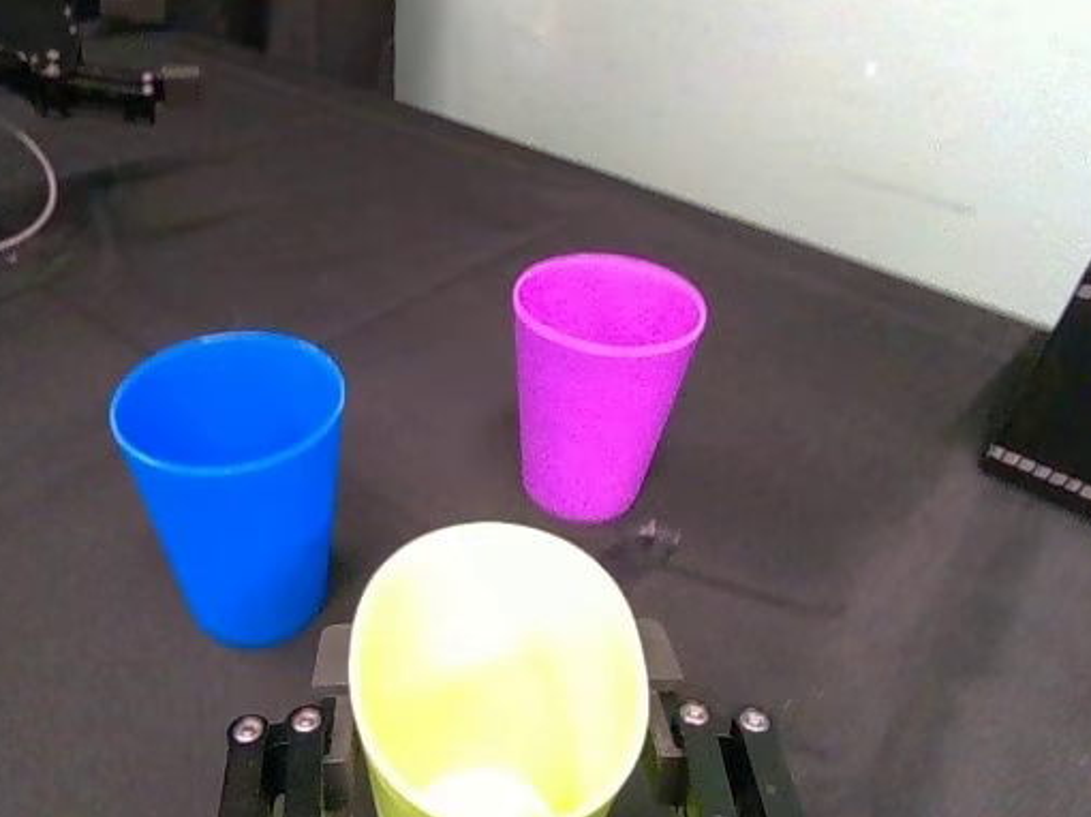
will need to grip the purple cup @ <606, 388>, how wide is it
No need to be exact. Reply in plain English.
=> Just about 5 centimetres.
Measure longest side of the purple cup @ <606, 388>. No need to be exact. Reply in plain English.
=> About 10 centimetres, I think.
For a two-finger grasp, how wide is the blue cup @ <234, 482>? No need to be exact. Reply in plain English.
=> I'd put it at 6 centimetres.
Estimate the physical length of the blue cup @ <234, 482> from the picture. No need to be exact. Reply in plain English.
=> Probably 9 centimetres.
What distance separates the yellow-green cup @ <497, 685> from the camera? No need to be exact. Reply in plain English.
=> Maybe 18 centimetres.
